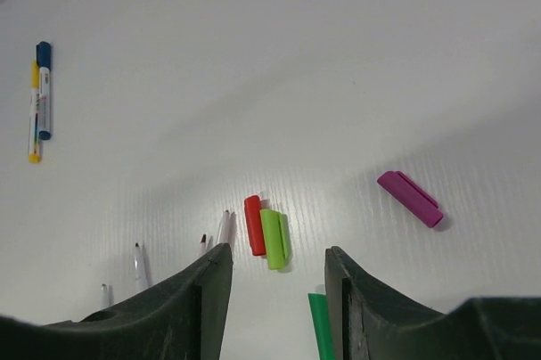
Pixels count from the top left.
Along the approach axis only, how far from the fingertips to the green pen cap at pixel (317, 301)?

11 mm.

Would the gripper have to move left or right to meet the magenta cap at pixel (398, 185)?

Right.

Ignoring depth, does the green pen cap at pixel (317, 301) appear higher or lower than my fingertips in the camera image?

Lower.

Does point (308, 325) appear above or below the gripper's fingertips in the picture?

Below.

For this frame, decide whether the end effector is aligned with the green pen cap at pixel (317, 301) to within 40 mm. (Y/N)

N.

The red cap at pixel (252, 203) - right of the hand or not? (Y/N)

N.

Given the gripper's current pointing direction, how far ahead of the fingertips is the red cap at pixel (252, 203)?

80 mm.

